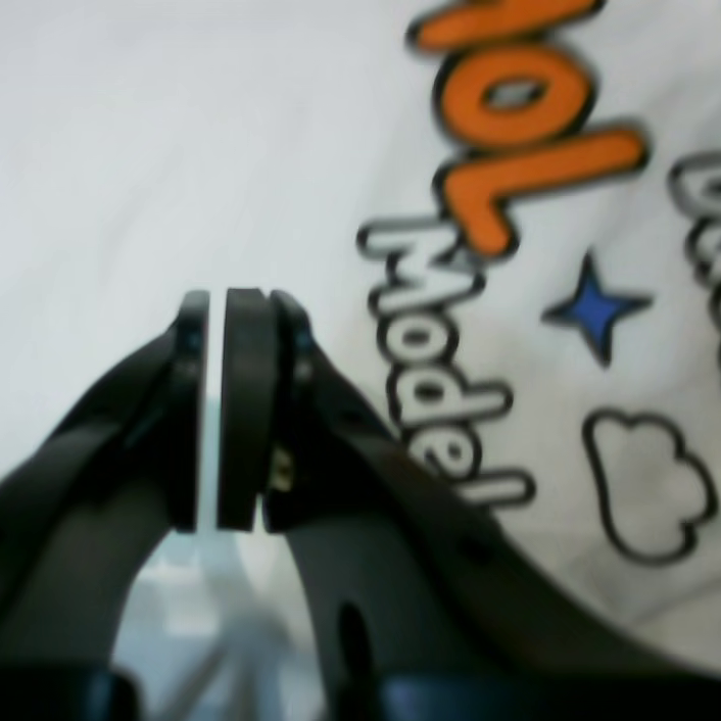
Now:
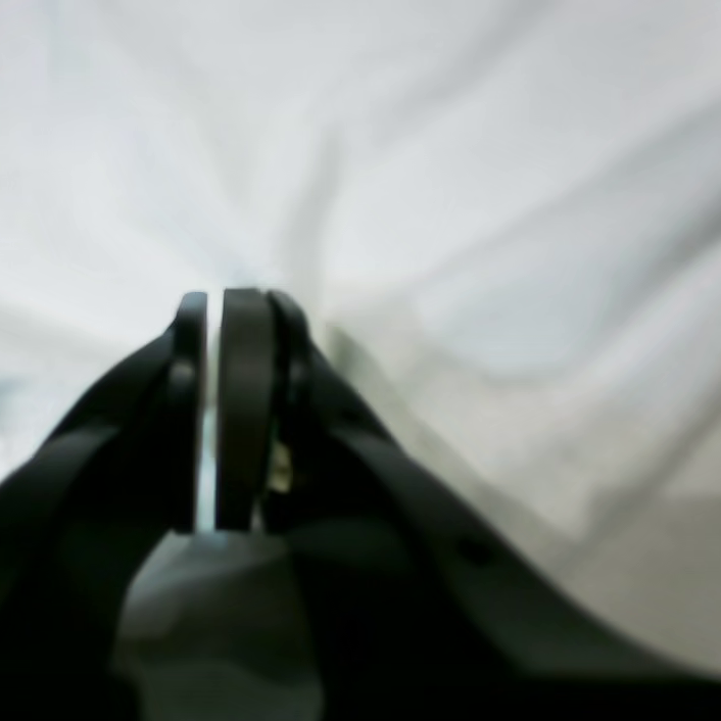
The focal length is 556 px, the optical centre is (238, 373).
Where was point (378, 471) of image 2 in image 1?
on the gripper
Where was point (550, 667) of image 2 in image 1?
on the gripper
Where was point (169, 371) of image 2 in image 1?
on the gripper
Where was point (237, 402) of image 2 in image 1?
moved
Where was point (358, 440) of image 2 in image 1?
on the gripper
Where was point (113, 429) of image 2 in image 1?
on the gripper
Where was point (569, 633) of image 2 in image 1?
on the gripper
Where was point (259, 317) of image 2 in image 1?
on the gripper
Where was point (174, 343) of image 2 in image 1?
on the gripper
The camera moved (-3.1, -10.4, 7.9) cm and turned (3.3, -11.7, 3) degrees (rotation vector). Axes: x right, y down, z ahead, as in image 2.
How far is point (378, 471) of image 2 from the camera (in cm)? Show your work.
In image 1: it moves with the camera, so can't triangulate
Estimated depth ≈ 7.5 cm
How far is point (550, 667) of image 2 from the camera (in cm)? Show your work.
In image 1: it moves with the camera, so can't triangulate
Estimated depth ≈ 4.9 cm
